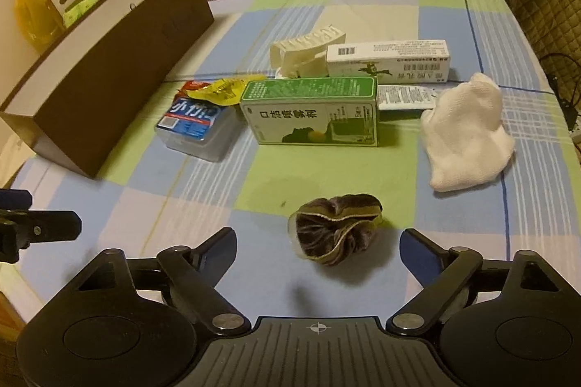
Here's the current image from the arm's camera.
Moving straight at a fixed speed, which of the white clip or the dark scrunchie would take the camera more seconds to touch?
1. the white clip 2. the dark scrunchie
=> 1
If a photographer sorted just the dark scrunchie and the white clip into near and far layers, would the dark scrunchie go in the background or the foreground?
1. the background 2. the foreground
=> 2
